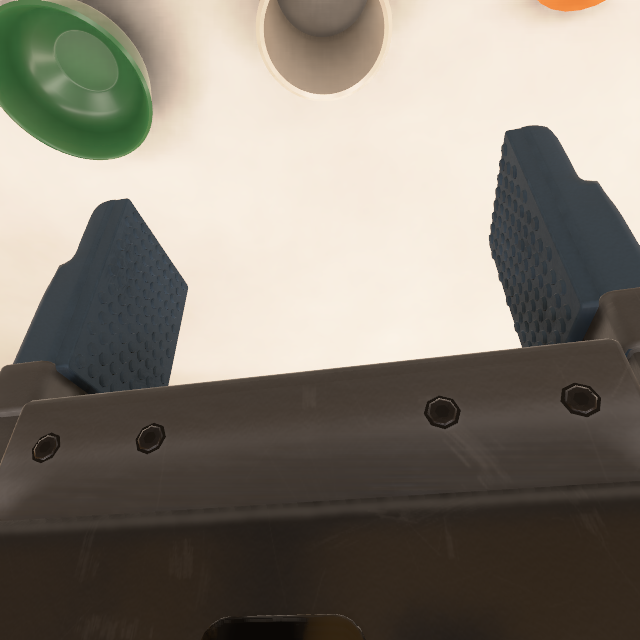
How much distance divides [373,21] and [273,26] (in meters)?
0.058

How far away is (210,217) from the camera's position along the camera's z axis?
43.0 cm

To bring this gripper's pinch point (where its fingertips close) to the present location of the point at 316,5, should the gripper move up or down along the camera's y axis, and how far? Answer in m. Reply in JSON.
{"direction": "up", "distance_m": 0.168}

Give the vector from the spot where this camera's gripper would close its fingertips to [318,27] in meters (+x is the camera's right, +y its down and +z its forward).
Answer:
(-0.001, -0.161, 0.166)

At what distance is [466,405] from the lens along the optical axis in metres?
0.062

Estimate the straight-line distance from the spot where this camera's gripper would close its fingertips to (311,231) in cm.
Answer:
32.3

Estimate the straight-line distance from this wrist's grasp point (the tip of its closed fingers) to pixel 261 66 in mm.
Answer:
246

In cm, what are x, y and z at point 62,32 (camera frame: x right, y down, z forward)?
(-16.6, -18.6, 29.4)

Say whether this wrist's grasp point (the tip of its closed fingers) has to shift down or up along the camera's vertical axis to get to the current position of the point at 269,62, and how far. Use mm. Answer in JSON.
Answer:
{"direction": "up", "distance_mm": 111}

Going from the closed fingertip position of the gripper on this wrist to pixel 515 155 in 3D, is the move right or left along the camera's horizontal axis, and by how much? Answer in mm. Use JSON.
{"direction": "right", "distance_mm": 43}

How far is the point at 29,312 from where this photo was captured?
1.796ft

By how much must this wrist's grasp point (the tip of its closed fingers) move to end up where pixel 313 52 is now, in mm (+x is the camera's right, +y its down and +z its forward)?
(-4, -140, 158)

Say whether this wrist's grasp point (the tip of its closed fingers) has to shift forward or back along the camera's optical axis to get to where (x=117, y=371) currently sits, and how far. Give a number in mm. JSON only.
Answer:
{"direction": "back", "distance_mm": 23}

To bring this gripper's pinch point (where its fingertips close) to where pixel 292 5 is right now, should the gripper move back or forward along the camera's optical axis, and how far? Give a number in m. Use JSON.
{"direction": "forward", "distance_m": 0.156}

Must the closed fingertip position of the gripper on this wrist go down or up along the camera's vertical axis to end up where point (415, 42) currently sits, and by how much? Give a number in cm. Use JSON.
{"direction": "up", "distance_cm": 16.0}

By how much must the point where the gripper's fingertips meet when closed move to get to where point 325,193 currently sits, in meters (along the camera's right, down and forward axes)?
(0.005, -0.086, 0.281)

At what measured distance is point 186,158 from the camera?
0.379 meters

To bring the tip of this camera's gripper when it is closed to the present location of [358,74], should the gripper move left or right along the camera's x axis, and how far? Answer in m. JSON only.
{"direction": "right", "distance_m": 0.022}

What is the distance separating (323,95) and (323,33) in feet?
0.228
